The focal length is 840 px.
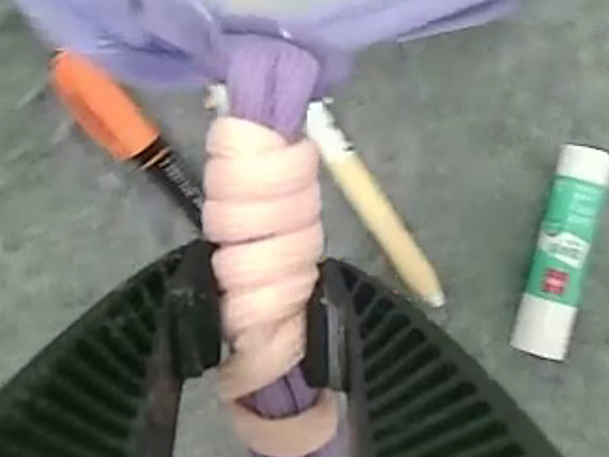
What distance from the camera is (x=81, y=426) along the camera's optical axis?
96mm

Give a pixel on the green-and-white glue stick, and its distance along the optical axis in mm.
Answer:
(563,250), 323 mm

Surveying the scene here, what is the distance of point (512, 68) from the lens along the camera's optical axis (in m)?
0.327

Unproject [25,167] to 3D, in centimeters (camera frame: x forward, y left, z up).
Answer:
(28.1, 9.2, 2.0)

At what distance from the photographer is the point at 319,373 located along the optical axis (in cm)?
12.6

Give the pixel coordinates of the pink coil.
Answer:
[259, 223]

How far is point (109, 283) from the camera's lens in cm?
29.3

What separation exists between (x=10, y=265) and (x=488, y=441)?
0.223 meters

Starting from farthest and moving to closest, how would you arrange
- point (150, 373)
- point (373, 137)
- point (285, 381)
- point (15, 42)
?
point (373, 137), point (15, 42), point (285, 381), point (150, 373)

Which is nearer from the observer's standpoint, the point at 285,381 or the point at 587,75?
the point at 285,381

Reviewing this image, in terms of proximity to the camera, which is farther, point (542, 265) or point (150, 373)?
point (542, 265)

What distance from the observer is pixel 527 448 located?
0.093m

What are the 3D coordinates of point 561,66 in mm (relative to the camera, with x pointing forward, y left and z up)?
(333, -103, 65)

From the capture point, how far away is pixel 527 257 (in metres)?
0.337

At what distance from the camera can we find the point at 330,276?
129 millimetres

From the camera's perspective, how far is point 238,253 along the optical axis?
125 mm

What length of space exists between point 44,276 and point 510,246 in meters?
0.175

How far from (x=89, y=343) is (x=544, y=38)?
0.269m

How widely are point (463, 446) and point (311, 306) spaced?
0.039m
